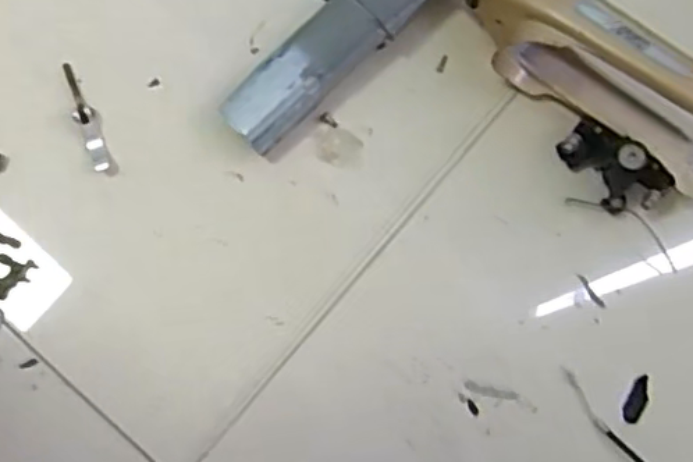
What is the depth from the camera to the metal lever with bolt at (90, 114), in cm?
64.4
